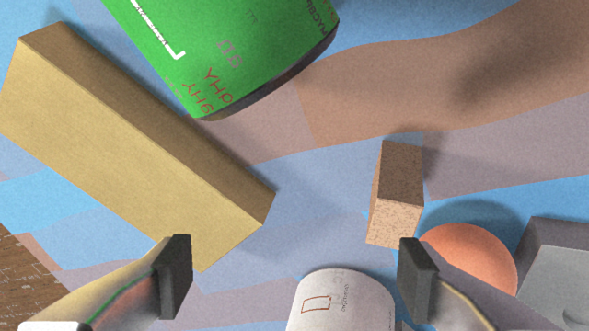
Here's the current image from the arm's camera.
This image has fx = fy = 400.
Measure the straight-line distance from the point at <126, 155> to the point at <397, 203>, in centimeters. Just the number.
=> 15.1
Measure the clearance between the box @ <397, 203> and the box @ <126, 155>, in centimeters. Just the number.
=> 6.3
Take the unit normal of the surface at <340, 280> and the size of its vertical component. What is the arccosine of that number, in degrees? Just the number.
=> 90
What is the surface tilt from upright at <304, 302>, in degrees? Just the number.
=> 0
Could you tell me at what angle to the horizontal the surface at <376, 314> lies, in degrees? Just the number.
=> 90
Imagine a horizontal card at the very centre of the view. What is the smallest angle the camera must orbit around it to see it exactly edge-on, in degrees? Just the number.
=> 53
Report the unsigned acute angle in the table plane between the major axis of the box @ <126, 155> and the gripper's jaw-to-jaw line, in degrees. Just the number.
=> 40
